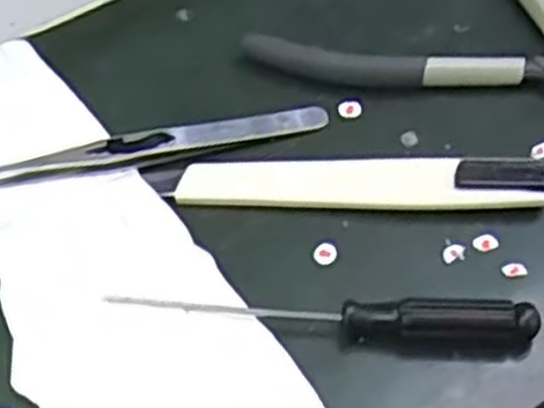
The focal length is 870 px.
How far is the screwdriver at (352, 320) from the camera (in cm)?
27.3
